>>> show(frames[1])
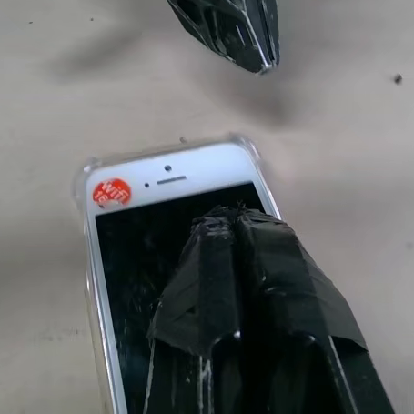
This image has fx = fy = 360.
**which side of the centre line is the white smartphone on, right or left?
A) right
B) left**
B) left

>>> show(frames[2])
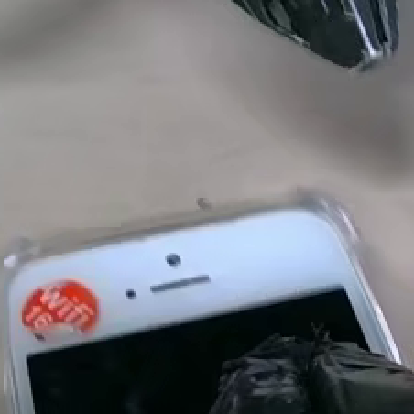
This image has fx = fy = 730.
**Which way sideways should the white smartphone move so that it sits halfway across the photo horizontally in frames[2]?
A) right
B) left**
A) right

